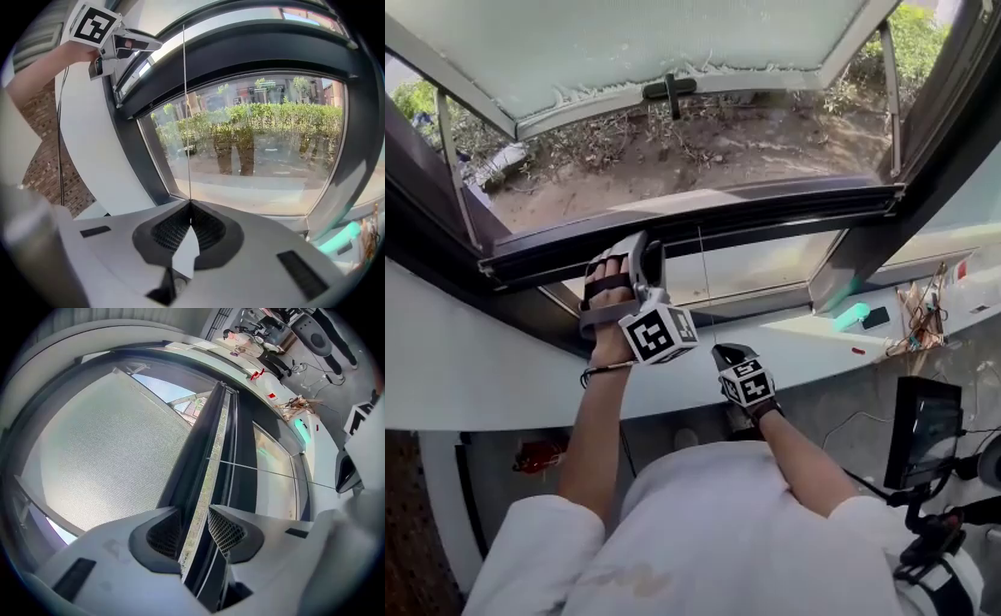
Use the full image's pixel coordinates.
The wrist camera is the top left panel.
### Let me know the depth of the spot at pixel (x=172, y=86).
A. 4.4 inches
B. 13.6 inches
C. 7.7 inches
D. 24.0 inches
C

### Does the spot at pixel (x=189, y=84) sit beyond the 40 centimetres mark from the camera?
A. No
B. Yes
A

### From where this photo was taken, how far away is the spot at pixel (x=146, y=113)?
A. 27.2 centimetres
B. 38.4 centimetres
B

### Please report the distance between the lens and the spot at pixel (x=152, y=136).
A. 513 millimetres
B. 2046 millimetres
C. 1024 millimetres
A

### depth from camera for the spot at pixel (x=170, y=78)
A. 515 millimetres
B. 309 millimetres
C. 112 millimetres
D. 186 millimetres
D

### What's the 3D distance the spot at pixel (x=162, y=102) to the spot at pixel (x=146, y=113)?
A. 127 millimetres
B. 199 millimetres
A

